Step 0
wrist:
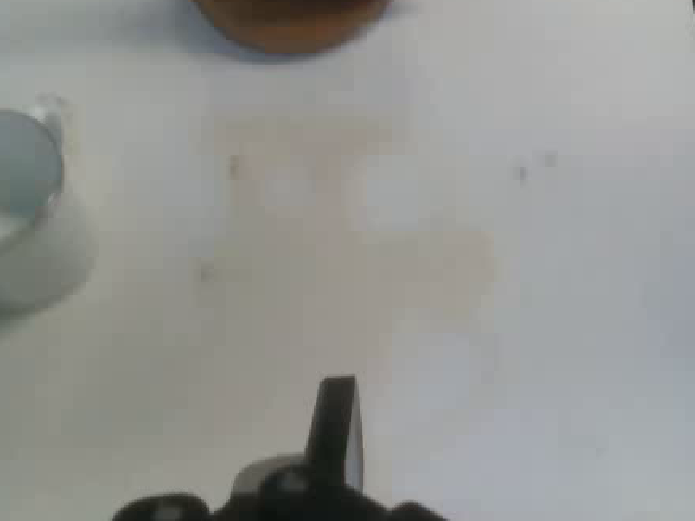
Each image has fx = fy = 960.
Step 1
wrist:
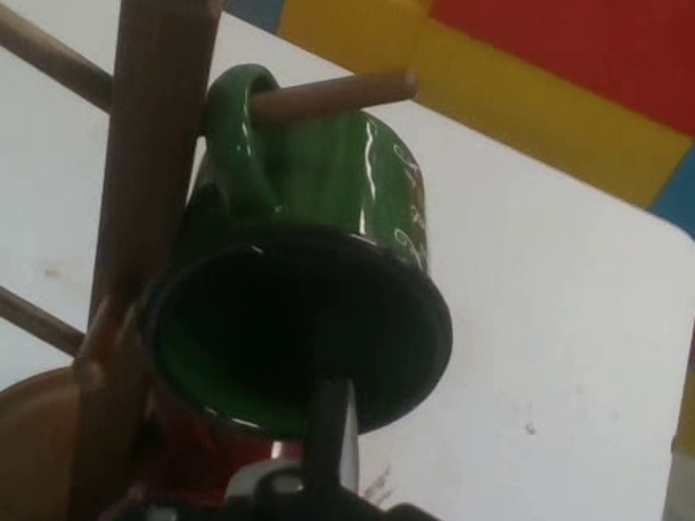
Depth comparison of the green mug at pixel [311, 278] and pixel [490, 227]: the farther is pixel [490, 227].
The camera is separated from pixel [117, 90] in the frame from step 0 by 63.6cm.
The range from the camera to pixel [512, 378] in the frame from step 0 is 53.2cm.
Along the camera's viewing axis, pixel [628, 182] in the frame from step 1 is 101.0cm out.
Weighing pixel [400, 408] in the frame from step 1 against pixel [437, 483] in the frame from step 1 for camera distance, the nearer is pixel [400, 408] in the frame from step 1.
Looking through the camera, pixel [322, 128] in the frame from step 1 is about 29.9cm away.
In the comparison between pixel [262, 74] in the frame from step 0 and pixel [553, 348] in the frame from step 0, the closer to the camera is pixel [553, 348] in the frame from step 0.
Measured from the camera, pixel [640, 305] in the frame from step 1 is 64.7cm away.
